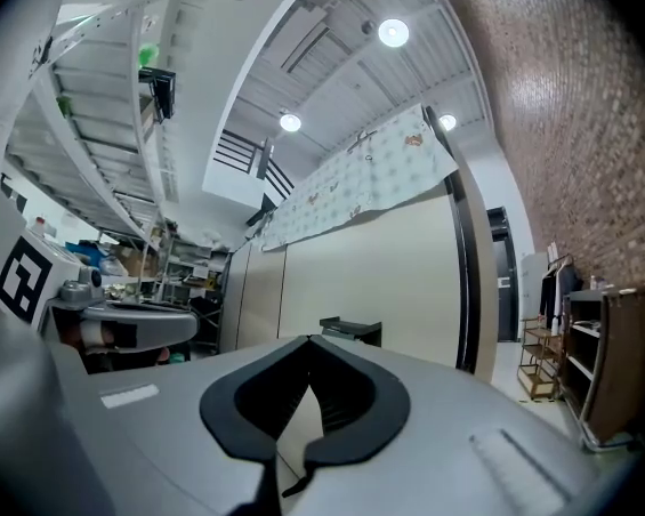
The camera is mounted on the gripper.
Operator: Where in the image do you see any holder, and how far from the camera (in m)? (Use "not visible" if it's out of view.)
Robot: (351, 330), 0.45m
